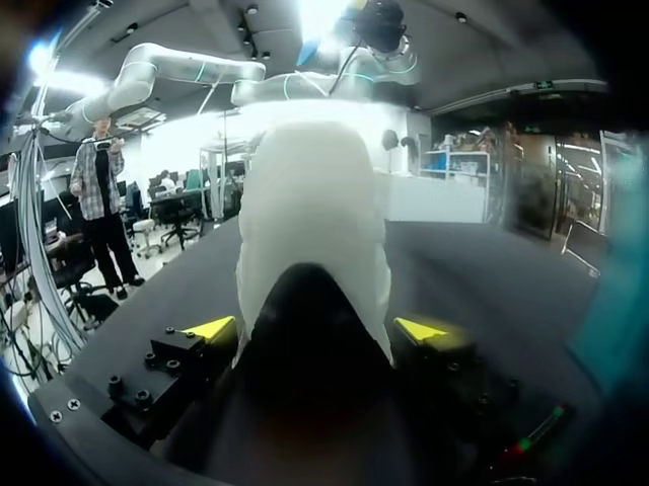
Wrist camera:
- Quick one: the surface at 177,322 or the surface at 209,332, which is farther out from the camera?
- When the surface at 209,332 and the surface at 177,322 are compared by camera distance, the farther is the surface at 177,322.
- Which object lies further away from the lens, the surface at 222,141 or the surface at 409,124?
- Of the surface at 222,141 and the surface at 409,124, the more remote from the camera is the surface at 409,124.
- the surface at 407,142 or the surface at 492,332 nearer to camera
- Of the surface at 407,142 and the surface at 492,332, nearest the camera position is the surface at 492,332.
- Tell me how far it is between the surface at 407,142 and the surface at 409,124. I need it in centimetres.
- The direct distance between the surface at 407,142 and the surface at 409,124 works out to 49.8 cm.
